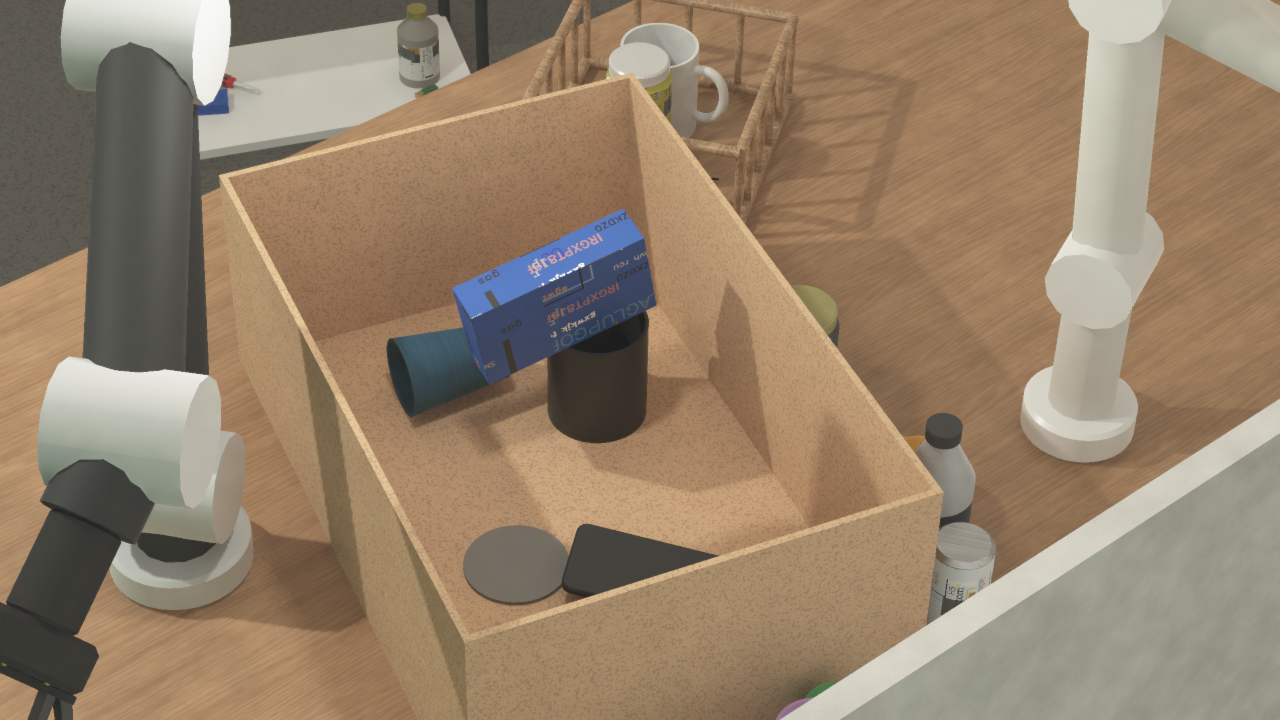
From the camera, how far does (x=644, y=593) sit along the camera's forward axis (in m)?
2.004

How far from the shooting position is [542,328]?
232.4 cm

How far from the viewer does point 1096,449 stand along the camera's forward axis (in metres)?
2.406

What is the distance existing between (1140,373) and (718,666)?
625 mm

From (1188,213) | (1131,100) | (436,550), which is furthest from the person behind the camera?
(1188,213)

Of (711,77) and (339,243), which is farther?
(711,77)

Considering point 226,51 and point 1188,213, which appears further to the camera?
point 1188,213

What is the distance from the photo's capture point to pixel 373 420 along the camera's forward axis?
96.14 inches

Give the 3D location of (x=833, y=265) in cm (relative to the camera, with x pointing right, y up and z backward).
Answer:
(19.0, 9.3, -262.2)

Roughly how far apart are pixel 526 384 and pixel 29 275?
1.674ft

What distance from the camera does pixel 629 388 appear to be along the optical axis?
2394mm

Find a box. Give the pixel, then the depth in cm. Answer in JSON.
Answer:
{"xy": [556, 296], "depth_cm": 230.3}

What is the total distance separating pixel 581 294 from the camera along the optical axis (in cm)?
231.7

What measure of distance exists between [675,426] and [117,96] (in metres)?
0.684

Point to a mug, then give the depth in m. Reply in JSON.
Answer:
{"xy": [601, 383], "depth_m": 2.375}

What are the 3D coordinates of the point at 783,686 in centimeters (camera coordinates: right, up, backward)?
(11.6, -26.4, -215.3)

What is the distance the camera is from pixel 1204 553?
1.621m

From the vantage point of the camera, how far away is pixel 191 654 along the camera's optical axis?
2.231 metres

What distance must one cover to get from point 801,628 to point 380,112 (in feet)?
6.982
